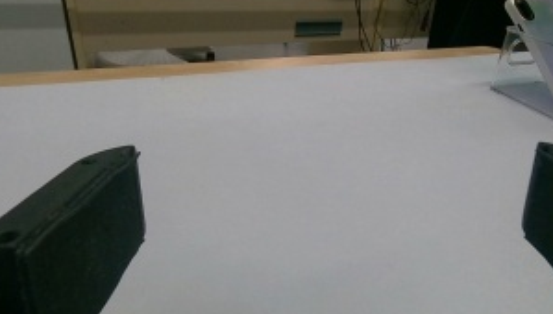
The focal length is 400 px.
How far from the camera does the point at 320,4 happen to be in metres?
1.53

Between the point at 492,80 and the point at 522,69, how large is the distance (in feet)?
0.20

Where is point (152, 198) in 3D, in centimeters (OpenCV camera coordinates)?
(-7.7, 2.6, 25.6)

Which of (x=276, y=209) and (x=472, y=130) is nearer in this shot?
(x=276, y=209)

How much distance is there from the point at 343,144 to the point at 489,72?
313 mm

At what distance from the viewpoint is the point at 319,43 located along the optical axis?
164.0 centimetres

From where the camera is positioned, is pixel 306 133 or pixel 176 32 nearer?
pixel 306 133

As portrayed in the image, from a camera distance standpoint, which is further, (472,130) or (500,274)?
(472,130)

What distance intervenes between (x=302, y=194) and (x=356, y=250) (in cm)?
5.7

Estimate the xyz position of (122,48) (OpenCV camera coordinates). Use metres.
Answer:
(-0.524, -0.370, 1.369)

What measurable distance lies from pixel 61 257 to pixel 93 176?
0.69 inches

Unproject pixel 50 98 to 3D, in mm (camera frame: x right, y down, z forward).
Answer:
(-203, -53, 364)

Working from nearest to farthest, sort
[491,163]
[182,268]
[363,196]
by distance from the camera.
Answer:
[182,268]
[363,196]
[491,163]

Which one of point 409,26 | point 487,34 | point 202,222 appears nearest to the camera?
point 202,222

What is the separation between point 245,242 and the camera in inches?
8.98

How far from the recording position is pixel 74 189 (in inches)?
2.86

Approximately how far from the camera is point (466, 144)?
1.120 feet

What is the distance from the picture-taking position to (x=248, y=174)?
0.935ft

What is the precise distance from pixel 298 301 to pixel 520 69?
15.52 inches

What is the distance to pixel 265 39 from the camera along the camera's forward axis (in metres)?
1.53

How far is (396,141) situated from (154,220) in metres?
0.21

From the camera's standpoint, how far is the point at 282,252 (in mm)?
223

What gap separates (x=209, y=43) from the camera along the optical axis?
4.813 feet
